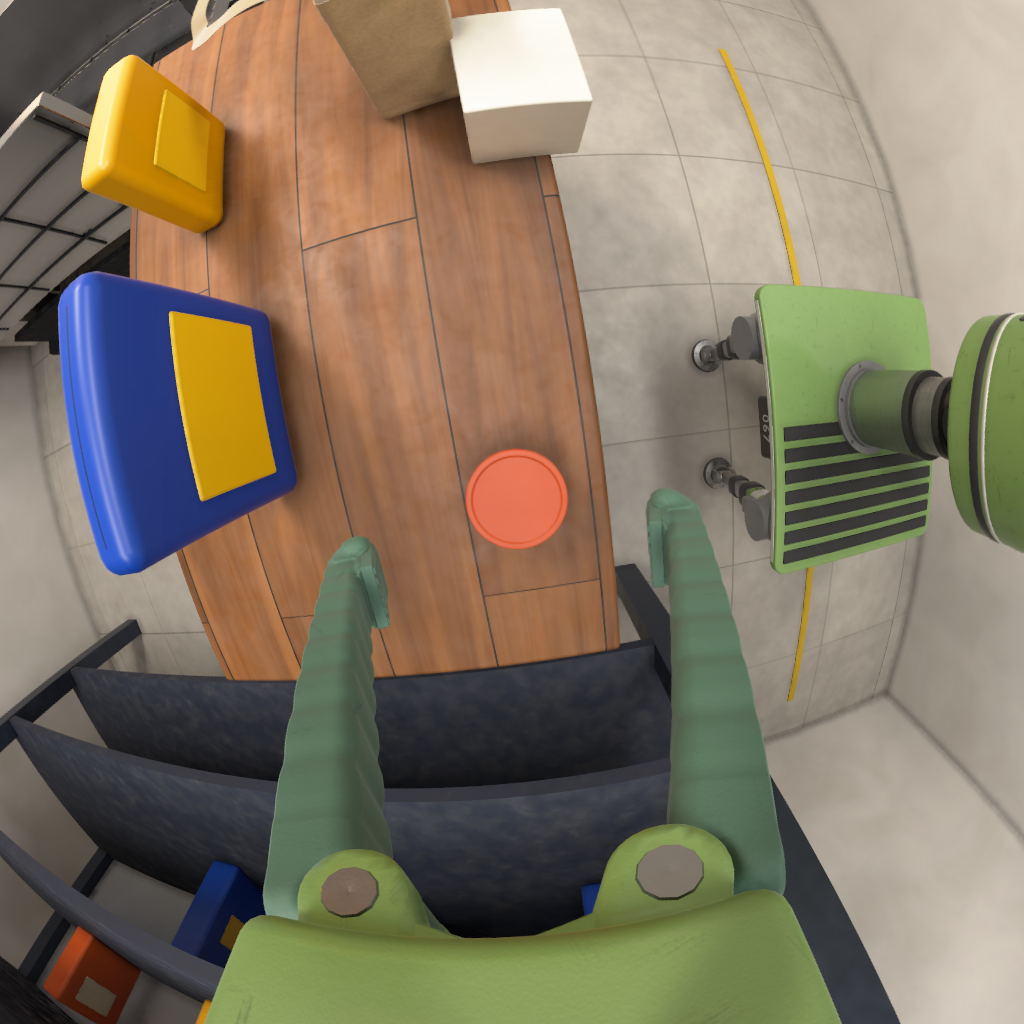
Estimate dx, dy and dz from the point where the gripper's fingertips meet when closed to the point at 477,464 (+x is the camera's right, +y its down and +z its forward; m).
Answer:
(-0.038, -0.071, 0.246)

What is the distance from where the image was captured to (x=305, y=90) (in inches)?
13.63

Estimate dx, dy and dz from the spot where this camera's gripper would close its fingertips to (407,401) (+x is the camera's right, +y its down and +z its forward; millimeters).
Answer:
(-113, -138, 228)

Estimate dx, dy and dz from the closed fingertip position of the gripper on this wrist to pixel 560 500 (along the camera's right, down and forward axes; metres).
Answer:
(0.044, -0.030, 0.175)

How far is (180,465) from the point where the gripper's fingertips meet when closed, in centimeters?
26.3

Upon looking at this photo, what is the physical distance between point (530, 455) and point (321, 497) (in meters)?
0.259

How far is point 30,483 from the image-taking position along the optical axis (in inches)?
45.35

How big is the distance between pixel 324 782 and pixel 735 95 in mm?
1899

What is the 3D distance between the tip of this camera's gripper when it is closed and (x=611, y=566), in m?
0.303

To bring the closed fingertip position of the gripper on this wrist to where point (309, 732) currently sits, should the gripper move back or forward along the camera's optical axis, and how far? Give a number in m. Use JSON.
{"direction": "back", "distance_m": 0.146}

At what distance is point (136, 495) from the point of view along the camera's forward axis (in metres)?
0.223

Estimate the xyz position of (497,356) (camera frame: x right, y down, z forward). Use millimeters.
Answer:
(-15, -164, 449)

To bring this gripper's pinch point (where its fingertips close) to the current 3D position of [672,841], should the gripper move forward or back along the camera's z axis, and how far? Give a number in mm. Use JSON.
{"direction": "back", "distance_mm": 185}

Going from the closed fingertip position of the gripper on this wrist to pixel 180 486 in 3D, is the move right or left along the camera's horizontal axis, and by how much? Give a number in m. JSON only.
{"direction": "left", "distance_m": 0.252}

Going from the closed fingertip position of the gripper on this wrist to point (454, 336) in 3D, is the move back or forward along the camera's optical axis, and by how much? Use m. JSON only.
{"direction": "forward", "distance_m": 0.210}

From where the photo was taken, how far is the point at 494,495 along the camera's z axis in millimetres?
407

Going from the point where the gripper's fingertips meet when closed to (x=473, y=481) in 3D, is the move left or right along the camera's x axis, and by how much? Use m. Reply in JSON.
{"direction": "left", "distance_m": 0.036}

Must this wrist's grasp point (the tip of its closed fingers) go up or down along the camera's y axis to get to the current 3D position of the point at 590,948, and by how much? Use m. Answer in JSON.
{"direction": "down", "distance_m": 0.026}

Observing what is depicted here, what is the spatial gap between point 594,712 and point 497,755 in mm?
271

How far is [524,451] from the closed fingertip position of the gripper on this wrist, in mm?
178
